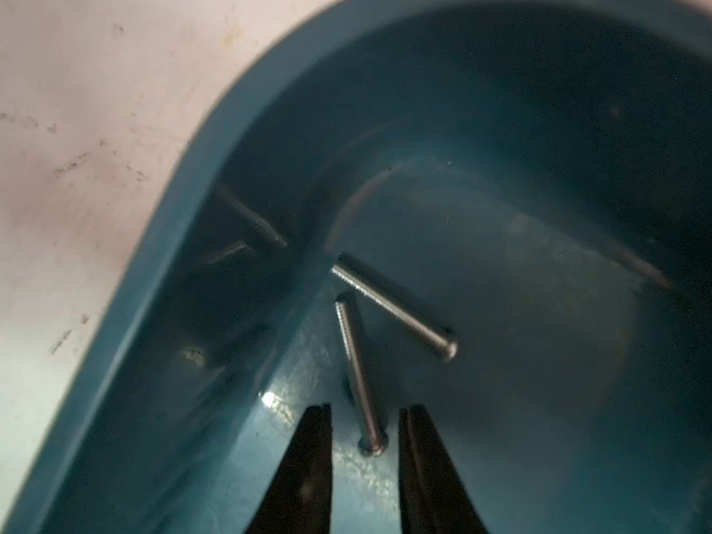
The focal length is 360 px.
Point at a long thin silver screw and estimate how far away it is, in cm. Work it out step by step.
Location: (424, 327)
Edge pixels: (336, 261), (455, 355)
Size in pixels = sqrt((455 - 336)^2 + (355 - 261)^2) = 152 px
Real size ≈ 4.5 cm
Distance from the camera = focal length * real size / size in pixels = 360 * 4.5 / 152 = 10.7 cm
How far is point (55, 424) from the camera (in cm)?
6.1
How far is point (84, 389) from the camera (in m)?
0.060
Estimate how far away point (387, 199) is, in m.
0.110
